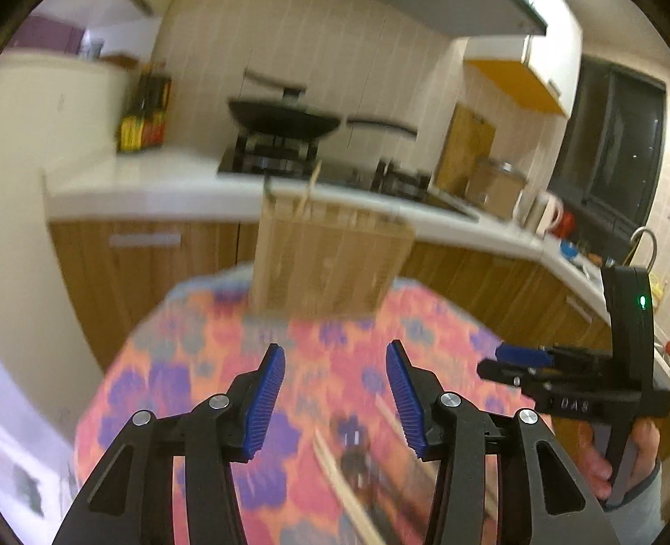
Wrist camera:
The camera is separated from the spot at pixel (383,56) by 81.0 cm.
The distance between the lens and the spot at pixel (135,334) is 24.2 cm.
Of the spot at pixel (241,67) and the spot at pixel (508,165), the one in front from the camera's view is the spot at pixel (241,67).
